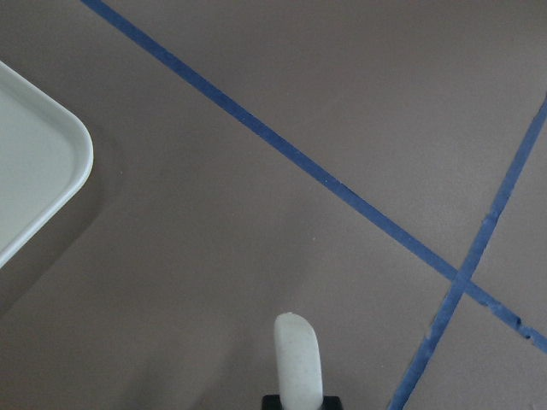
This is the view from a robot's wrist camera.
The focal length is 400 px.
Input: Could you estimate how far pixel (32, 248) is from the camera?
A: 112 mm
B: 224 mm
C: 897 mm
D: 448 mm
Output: B
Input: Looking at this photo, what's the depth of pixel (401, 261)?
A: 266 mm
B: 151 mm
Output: A
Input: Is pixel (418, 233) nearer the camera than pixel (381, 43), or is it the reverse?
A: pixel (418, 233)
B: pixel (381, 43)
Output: A
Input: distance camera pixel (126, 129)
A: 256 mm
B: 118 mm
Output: A
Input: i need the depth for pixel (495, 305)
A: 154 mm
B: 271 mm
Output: B
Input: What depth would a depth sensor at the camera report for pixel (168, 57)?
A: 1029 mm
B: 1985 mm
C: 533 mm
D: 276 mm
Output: D
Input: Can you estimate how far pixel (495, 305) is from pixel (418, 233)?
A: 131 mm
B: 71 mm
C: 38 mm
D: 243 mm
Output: B
